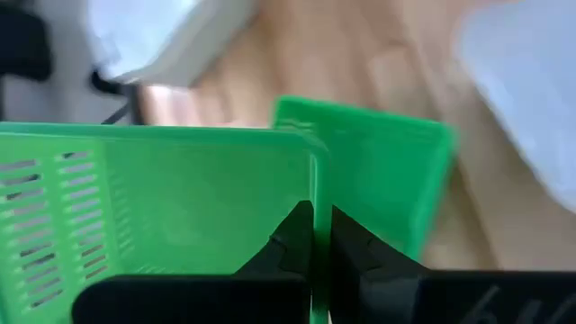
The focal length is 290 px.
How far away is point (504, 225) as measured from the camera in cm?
23.4

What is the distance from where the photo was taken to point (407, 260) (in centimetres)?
6.3

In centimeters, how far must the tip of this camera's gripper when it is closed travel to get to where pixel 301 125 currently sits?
15.5

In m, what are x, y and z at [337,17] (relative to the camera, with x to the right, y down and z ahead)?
(0.050, -0.156, 0.308)

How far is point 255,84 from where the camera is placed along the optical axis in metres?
0.37

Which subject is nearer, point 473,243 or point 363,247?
point 363,247

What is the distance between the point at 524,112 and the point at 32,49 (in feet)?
11.00

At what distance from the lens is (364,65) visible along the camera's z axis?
0.963ft

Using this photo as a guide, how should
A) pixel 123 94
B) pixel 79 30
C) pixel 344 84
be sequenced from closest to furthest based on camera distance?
pixel 344 84 < pixel 123 94 < pixel 79 30

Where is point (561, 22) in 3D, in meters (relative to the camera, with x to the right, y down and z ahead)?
(0.200, -0.104, 0.213)

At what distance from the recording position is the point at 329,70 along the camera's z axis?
12.35 inches

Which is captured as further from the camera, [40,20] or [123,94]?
[40,20]

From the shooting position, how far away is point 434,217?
0.26m

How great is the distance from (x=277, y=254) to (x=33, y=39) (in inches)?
134.78

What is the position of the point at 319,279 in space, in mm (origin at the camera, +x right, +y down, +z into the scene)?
(8, 33, 83)

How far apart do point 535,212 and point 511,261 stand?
4.3 cm

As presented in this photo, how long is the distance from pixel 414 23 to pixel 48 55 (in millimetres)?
3244

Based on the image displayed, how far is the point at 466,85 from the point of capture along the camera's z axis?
0.25 metres

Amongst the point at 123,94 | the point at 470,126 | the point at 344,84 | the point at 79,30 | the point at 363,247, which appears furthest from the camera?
the point at 79,30

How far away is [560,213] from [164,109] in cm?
49.3

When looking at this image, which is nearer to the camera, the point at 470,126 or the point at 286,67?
the point at 470,126

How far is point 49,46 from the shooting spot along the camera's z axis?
2547 mm

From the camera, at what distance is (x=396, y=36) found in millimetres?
276

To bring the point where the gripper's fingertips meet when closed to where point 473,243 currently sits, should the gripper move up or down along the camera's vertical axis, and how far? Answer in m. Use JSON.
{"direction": "down", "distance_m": 0.048}

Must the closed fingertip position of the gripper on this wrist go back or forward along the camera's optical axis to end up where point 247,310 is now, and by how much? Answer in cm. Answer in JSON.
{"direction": "back", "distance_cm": 7.4}

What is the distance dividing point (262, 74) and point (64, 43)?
2.93 metres

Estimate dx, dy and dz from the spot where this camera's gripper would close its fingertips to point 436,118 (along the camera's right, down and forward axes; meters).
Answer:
(0.120, -0.060, 0.149)
